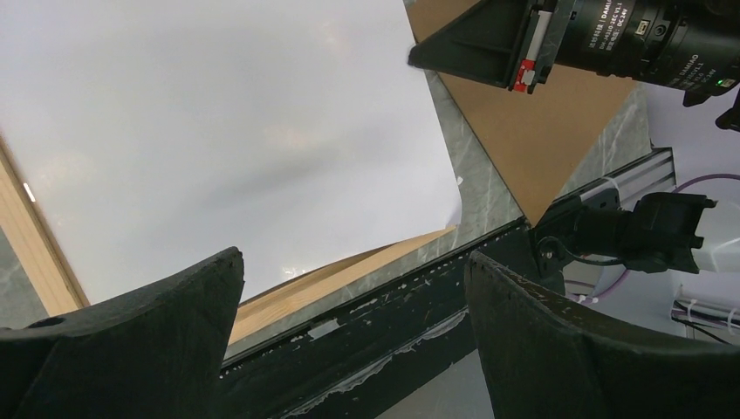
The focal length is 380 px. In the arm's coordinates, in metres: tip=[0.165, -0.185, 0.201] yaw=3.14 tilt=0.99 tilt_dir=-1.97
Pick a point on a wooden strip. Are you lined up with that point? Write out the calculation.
Wooden strip: at (34, 246)
Spot straight below the gripper: (245, 229)
Error right in the picture ≈ -0.135 m
Error up in the picture ≈ -0.008 m
Picture right, in the arm's axes = (cos(yaw), sin(yaw)) = (cos(3.14), sin(3.14)) = (-1.000, 0.002)
Picture up, in the arm's axes = (-sin(yaw), cos(yaw)) = (-0.002, -1.000)
Move = error right × picture right + error up × picture up = -0.135 × (-1.000, 0.002) + (-0.008) × (-0.002, -1.000) = (0.135, 0.008) m
New position = tip + move = (0.165, -0.185) + (0.135, 0.008) = (0.300, -0.177) m
Distance to move = √(0.135² + 0.008²) = 0.135 m
Lined up (within 0.02 m)? 0.135 ≥ 0.02, so no
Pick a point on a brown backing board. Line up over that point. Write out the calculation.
Brown backing board: at (537, 130)
Spot straight below the gripper: (245, 229)
Error right in the picture ≈ 0.361 m
Error up in the picture ≈ 0.122 m
Picture right, in the arm's axes = (cos(yaw), sin(yaw)) = (cos(3.14), sin(3.14)) = (-1.000, 0.002)
Picture up, in the arm's axes = (-sin(yaw), cos(yaw)) = (-0.002, -1.000)
Move = error right × picture right + error up × picture up = 0.361 × (-1.000, 0.002) + 0.122 × (-0.002, -1.000) = (-0.361, -0.121) m
New position = tip + move = (0.165, -0.185) + (-0.361, -0.121) = (-0.196, -0.306) m
Distance to move = √((-0.361)² + (-0.121)²) = 0.381 m
Lined up already (within 0.02 m)? 0.381 ≥ 0.02, so no
